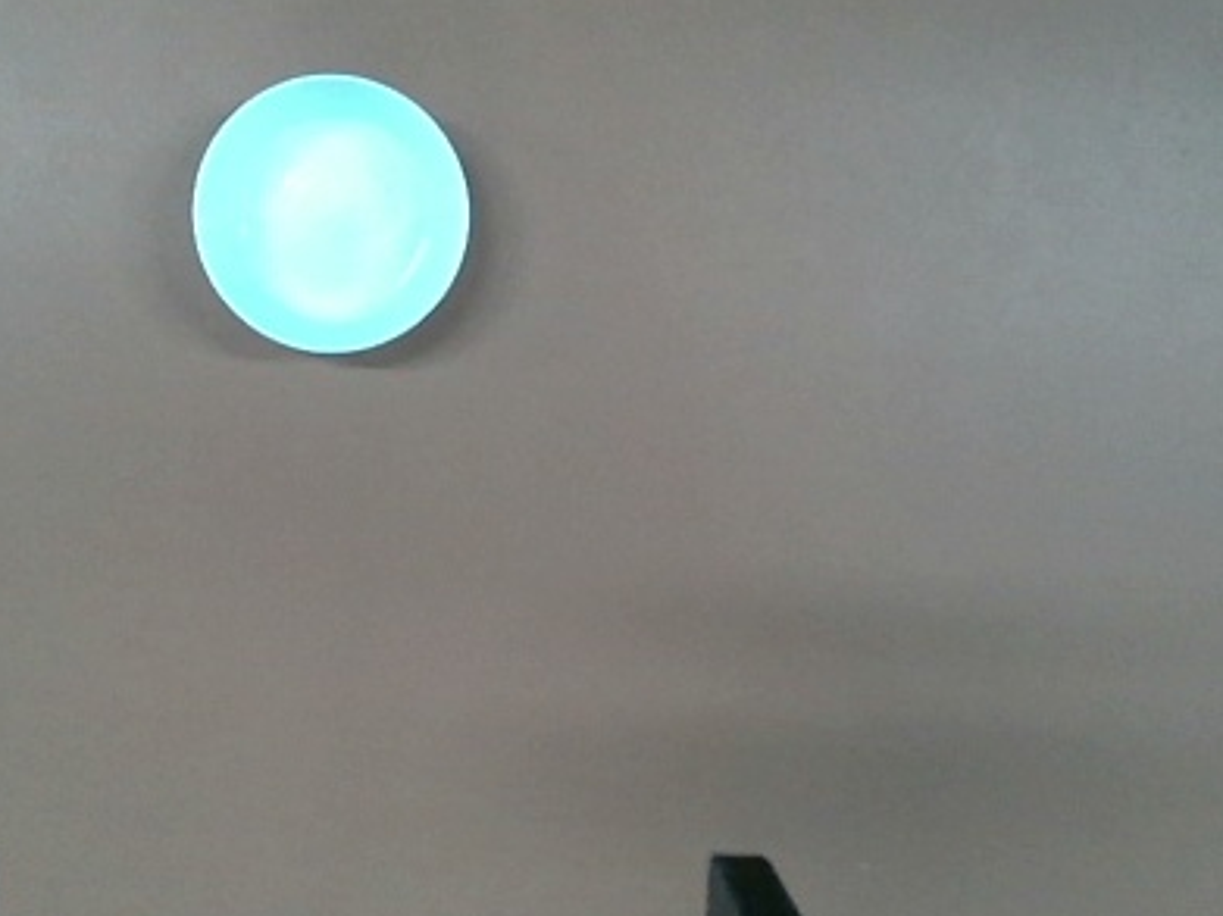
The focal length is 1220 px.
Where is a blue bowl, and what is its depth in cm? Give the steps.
Pixel: (333, 214)
Opposite edges: (192, 215), (470, 215)
Span in pixels = 470 − 192 = 278 px
Physical span ≈ 12.6 cm
Depth = focal length × physical span ÷ span in pixels = 1220 × 12.6 ÷ 278 = 55.3 cm
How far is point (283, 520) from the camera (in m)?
0.587
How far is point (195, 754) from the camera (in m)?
0.599
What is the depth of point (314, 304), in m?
0.568
